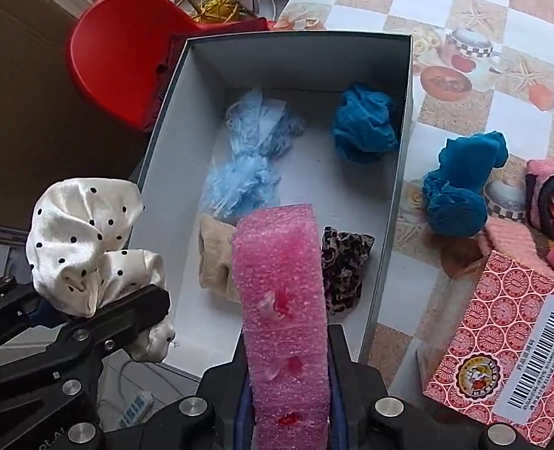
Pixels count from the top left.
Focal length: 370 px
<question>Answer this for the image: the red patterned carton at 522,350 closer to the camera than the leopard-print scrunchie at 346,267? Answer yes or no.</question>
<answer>Yes</answer>
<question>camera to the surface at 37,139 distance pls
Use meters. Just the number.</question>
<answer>0.764</answer>
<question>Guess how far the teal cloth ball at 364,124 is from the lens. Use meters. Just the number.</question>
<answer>0.267</answer>
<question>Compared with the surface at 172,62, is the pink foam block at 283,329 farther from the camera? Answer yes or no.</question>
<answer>No</answer>
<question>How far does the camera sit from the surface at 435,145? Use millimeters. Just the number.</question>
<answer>313</answer>
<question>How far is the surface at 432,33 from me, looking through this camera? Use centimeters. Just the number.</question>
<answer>33.2</answer>
